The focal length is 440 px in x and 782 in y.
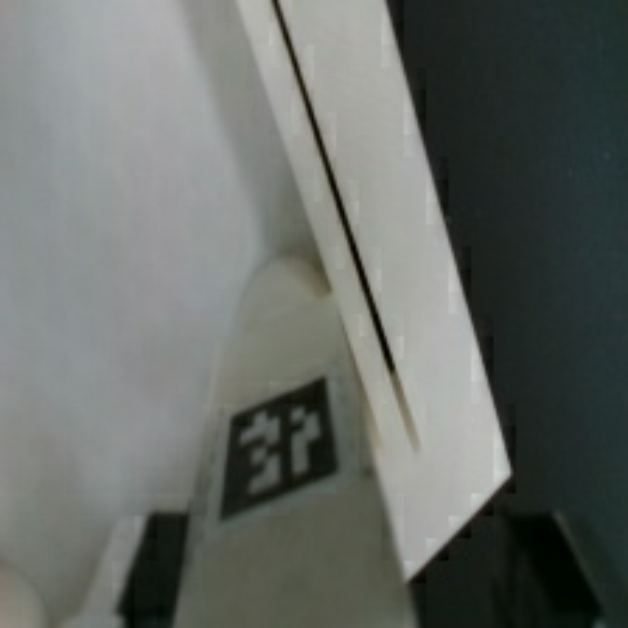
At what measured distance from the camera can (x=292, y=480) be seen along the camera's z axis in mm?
68

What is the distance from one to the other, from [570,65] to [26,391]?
6.94 inches

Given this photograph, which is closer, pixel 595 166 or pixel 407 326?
pixel 407 326

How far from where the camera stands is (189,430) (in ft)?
0.476

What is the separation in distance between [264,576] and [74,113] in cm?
10.0

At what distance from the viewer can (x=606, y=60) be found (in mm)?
136

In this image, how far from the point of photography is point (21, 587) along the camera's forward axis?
0.148 metres

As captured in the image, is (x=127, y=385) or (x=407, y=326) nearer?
(x=407, y=326)

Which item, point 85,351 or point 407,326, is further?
point 85,351

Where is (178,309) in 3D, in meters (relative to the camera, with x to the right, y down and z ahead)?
(-0.044, 0.000, 0.137)

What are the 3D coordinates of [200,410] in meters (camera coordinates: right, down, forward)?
(-0.038, 0.019, 0.144)

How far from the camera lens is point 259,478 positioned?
0.228 feet

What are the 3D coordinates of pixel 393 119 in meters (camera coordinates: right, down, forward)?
(0.018, -0.025, 0.105)

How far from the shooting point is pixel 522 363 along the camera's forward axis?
0.505 feet

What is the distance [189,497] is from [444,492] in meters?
0.083

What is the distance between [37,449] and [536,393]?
0.167m

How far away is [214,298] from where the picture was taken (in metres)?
0.138

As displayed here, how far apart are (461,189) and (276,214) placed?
0.058m

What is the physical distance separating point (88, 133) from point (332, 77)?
2.81 inches

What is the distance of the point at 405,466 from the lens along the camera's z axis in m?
0.125

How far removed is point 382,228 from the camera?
0.110m
